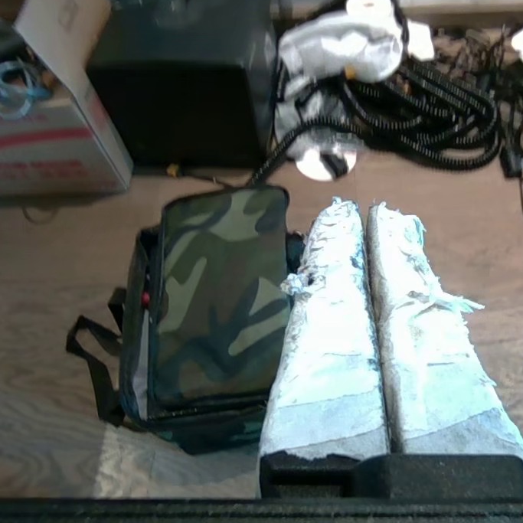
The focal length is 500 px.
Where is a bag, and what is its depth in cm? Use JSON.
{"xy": [201, 309], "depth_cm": 59.7}
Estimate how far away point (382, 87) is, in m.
0.915
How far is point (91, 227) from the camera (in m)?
0.859
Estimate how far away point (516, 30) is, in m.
1.036
